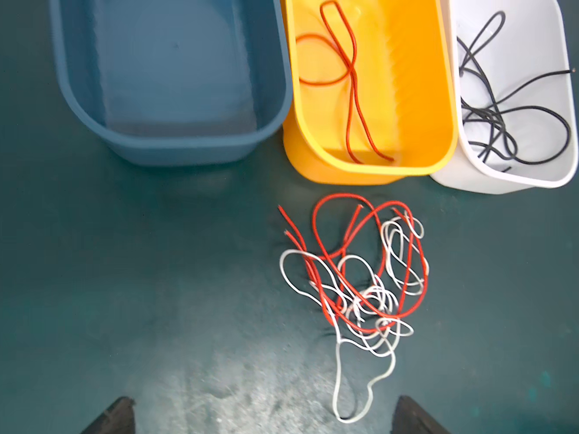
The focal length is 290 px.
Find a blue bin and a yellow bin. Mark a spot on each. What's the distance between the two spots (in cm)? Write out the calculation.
Blue bin: pixel (175, 71), depth: about 27.1 cm
Yellow bin: pixel (407, 94), depth: about 32.0 cm
Offset across the image: about 24.0 cm
Depth offset = 32.0 - 27.1 = 4.9 cm
Straight-line distance = sqrt(offset across the image^2 + depth offset^2) = sqrt(24.0^2 + 4.9^2) = 24.5 cm
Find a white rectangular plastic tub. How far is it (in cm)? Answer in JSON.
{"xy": [528, 49], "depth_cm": 35.9}
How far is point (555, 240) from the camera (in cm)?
37.8
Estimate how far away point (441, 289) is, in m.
0.32
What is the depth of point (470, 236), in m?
0.34
